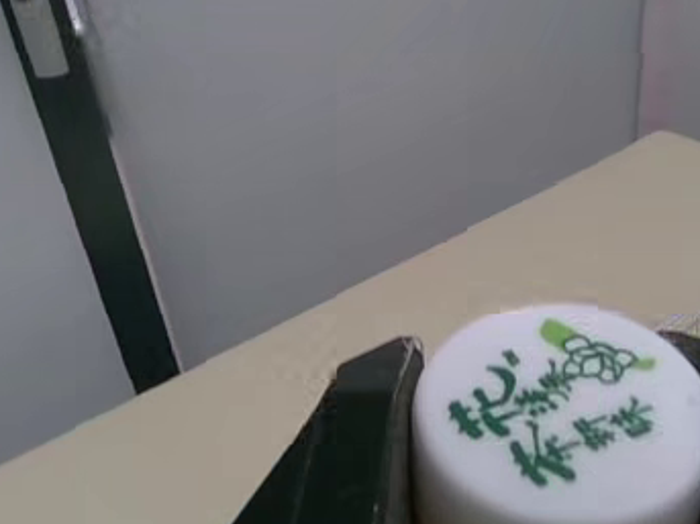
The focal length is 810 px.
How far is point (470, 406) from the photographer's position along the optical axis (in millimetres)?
79

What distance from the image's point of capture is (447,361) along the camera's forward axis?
8.5 cm

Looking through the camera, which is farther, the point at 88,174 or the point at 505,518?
the point at 88,174

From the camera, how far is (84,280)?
75.7 cm

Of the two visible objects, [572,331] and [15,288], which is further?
[15,288]

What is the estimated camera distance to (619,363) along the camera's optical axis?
8.1 centimetres

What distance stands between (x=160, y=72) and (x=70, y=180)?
0.411 feet

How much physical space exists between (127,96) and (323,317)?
0.261 m

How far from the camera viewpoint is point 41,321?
0.745 m

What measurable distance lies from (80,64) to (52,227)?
140 mm

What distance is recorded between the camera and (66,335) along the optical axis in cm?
76.3

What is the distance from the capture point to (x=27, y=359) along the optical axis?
0.749 m

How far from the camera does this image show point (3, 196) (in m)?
0.687

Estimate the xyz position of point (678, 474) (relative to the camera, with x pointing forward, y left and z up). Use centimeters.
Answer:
(6.9, -3.0, -2.0)

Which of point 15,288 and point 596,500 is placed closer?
point 596,500

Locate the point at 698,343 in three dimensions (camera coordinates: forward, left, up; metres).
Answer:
(0.085, -0.039, -0.009)

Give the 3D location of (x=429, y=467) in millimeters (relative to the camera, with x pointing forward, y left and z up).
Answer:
(76, -8, -20)

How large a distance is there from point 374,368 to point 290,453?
14mm

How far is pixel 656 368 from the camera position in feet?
0.261

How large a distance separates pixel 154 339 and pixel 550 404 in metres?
0.776
